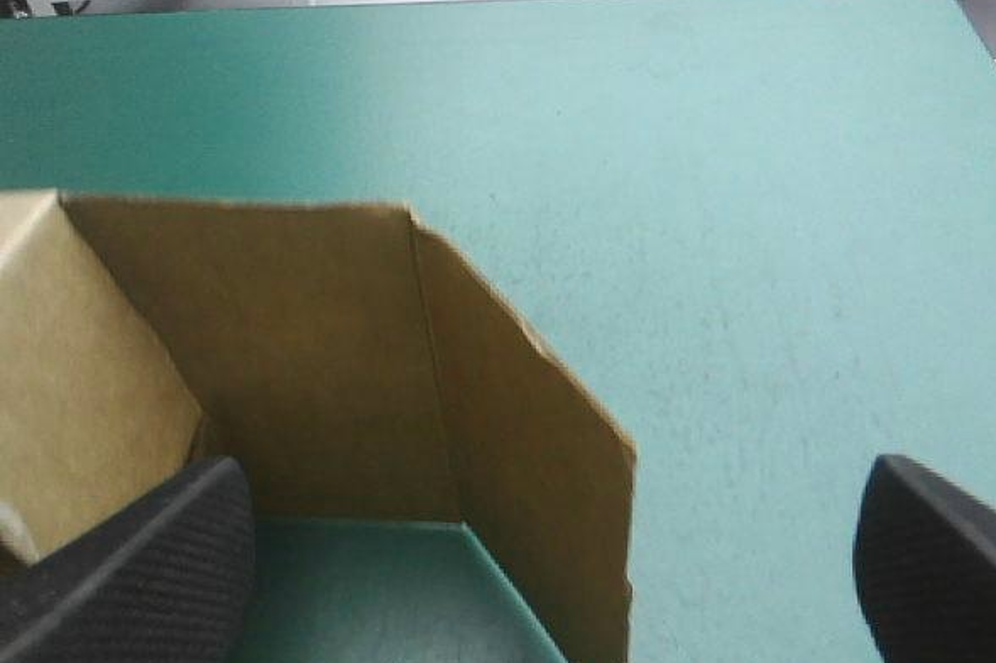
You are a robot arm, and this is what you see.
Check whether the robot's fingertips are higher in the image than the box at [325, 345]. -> No.
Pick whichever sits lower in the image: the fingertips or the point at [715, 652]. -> In the image, the point at [715, 652] appears lower than the fingertips.
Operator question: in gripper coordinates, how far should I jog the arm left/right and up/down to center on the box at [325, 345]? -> Go 7.9cm left and 5.1cm down.
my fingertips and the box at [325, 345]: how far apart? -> The box is 19.8cm away.
